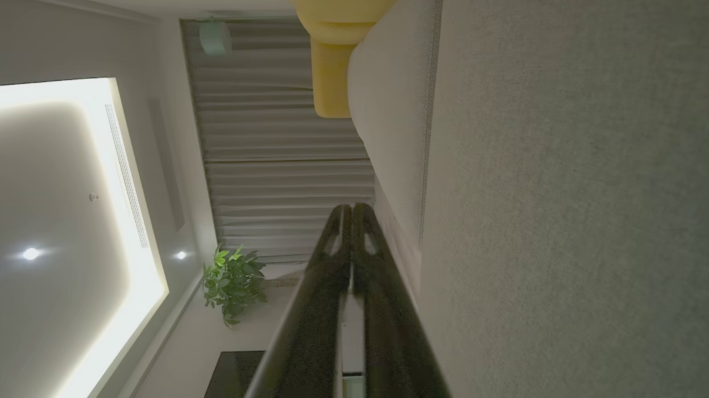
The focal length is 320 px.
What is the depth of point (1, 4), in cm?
183.0
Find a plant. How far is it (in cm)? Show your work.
Pixel: (232, 280)
Endpoints: (232, 252), (236, 324)
Span in pixels = √((236 − 232)² + (324 − 252)²) = 72 px
Actual span ≈ 75.4 cm
Depth = focal length × actual span ÷ span in pixels = 320 × 75.4 ÷ 72 = 335.1 cm
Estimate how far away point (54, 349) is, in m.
2.349
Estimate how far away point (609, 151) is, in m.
0.139
